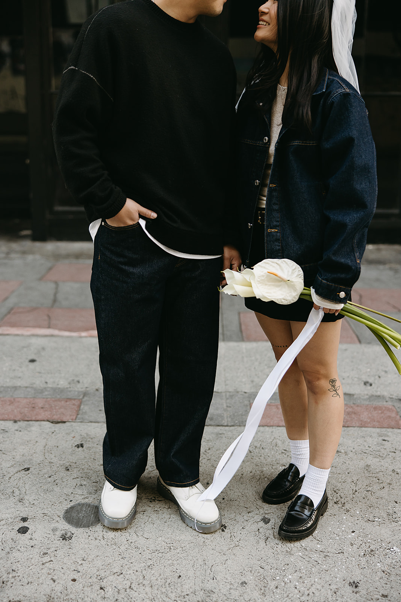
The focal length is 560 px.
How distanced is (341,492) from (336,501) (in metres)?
0.06

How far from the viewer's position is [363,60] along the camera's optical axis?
5676mm

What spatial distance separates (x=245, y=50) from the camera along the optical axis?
564cm

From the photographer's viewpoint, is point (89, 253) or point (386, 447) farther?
point (89, 253)

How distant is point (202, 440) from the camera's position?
2752 mm

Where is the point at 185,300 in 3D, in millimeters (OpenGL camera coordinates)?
(-55, 4, -2107)

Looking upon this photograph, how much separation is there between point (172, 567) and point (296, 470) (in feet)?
2.29

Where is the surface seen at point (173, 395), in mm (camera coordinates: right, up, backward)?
(-108, -371, -2197)

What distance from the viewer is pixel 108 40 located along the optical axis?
5.82 feet

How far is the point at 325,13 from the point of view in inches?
72.2

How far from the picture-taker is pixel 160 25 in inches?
73.9

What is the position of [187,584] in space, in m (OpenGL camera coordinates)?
(-0.04, -0.94, -1.85)

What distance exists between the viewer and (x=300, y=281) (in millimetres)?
1864

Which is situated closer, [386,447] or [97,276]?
[97,276]

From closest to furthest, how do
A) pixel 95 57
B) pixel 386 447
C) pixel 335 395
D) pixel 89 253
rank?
pixel 95 57 → pixel 335 395 → pixel 386 447 → pixel 89 253

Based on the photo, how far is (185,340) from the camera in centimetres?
215

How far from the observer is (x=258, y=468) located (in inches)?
98.8

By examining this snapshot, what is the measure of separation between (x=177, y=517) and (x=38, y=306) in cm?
256

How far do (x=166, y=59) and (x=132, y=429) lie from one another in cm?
133

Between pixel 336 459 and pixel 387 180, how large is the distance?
13.8 feet

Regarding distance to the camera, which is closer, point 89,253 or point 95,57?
point 95,57

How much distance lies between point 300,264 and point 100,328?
2.49 feet

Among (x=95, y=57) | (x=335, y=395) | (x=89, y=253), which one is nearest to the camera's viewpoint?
(x=95, y=57)
